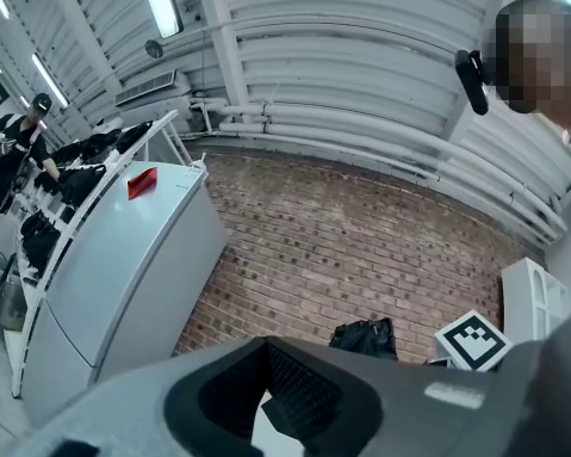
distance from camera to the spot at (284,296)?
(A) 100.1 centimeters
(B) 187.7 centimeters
A
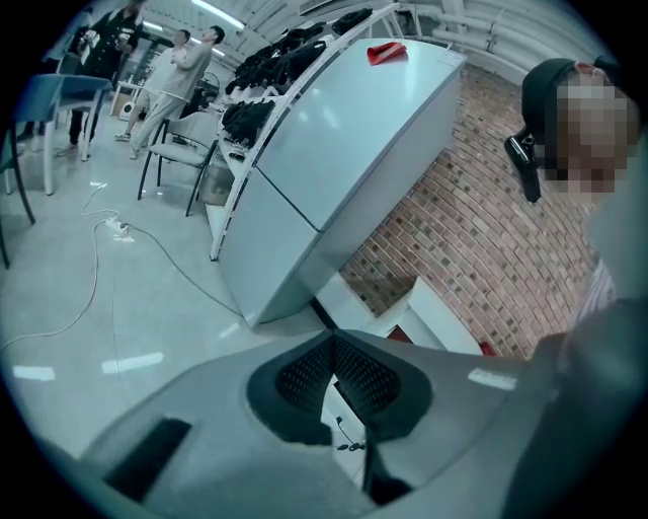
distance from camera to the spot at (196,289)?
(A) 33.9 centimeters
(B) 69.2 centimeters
B
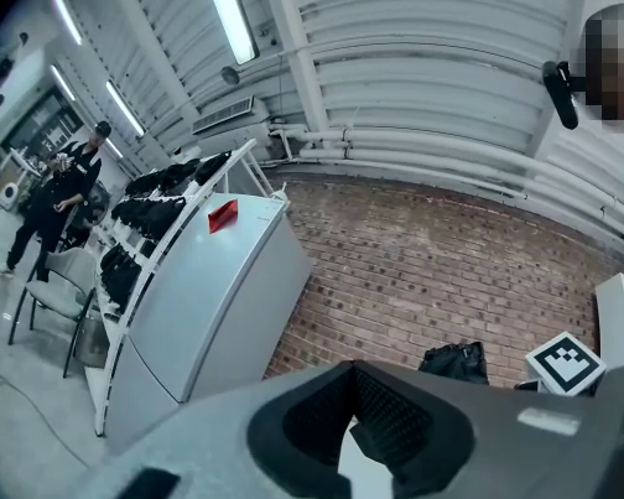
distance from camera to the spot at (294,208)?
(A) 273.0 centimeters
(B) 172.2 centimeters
B
